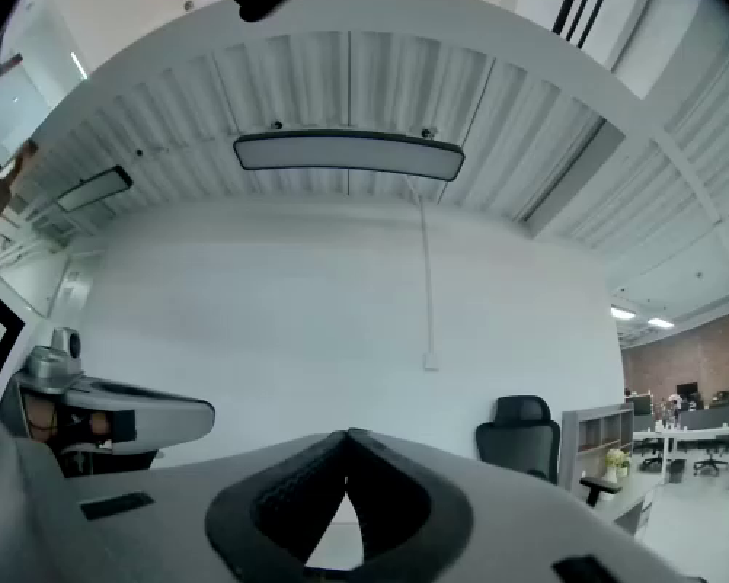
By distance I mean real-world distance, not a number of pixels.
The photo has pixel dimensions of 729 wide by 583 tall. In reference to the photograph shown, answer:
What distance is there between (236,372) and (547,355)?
6.607 ft

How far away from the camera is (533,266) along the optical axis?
5.278 feet

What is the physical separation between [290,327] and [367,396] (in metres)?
0.565

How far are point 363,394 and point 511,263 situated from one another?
1491mm

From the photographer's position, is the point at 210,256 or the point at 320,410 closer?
the point at 320,410

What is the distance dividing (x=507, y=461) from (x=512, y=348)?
0.692 metres

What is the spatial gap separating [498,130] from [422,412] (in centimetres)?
178.1

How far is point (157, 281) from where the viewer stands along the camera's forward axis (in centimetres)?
122.3

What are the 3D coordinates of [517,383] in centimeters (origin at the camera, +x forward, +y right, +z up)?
(115.4, 96.6, -55.0)

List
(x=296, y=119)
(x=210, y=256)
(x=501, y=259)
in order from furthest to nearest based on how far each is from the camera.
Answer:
(x=501, y=259) > (x=210, y=256) > (x=296, y=119)

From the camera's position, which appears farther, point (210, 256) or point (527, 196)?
point (527, 196)

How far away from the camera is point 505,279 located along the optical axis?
1495 millimetres

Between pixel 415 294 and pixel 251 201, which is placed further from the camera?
pixel 251 201

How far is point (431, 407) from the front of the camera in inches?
41.40

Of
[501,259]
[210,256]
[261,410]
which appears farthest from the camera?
[501,259]

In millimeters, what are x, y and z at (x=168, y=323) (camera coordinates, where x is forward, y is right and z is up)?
(1102, -1266, -179)

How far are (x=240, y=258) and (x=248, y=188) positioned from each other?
676 millimetres

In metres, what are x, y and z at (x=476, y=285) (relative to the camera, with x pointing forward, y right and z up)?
(1.433, 0.769, 0.050)

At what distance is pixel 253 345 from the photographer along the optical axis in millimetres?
1109

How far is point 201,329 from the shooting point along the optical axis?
3.653ft

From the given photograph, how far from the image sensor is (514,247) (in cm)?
166.5

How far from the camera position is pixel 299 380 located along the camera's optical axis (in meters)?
1.052

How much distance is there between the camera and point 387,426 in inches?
38.96
